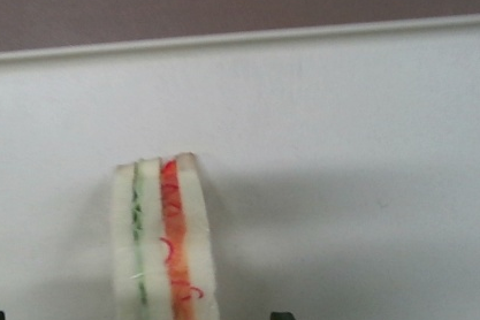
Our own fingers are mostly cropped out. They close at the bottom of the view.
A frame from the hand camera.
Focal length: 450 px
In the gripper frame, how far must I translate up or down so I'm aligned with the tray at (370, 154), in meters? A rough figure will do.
up 0.05 m
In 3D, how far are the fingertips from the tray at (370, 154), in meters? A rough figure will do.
approx 0.17 m
